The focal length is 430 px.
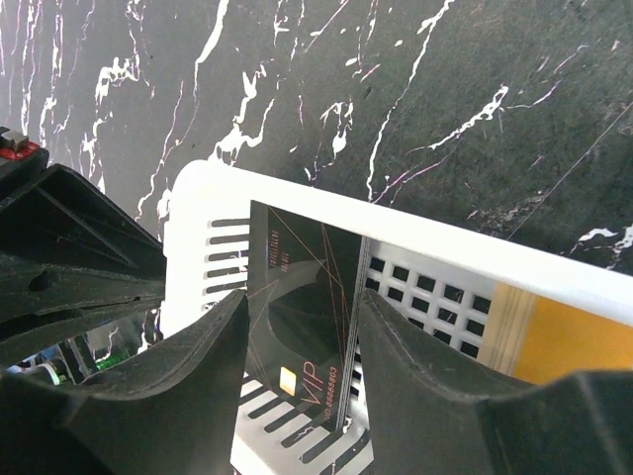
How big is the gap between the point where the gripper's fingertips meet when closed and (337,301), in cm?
1.3

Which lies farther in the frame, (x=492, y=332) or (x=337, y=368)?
(x=337, y=368)

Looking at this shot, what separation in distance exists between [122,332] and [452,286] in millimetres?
259

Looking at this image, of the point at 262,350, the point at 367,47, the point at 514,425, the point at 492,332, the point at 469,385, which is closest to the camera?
the point at 514,425

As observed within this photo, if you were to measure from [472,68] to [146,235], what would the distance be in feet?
0.481

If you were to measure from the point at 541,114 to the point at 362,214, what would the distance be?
0.188 feet

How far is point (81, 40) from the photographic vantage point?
30.0cm

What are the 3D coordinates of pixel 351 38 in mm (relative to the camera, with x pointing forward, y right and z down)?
(153, 12, -71)

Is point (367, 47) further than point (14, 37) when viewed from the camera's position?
No

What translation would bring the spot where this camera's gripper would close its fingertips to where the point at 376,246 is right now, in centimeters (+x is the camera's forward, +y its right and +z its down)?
(0.1, 2.6, -1.7)

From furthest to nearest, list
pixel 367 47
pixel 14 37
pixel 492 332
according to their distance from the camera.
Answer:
pixel 14 37 → pixel 367 47 → pixel 492 332

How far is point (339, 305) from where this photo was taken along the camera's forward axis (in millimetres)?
153

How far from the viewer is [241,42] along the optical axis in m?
0.190

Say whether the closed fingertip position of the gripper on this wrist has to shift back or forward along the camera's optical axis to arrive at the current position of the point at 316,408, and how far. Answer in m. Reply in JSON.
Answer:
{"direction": "forward", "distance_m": 0.019}

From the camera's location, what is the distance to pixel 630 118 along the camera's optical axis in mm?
104

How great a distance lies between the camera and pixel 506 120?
122 millimetres

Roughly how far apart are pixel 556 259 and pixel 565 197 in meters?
0.043

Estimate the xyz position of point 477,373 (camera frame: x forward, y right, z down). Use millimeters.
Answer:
(77, 29, 24)

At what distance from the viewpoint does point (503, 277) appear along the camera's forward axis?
8.5 cm

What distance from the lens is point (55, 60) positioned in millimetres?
335

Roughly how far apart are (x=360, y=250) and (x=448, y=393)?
8.6 centimetres

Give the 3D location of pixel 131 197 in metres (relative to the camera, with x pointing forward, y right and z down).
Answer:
(0.275, -0.120, -0.026)

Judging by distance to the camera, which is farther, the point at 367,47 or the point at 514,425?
the point at 367,47

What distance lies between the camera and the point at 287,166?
0.180 meters

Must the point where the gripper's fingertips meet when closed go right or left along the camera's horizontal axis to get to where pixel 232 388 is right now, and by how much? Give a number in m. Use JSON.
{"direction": "left", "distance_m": 0.019}

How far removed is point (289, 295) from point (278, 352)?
0.090 ft

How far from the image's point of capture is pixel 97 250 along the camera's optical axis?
168 millimetres
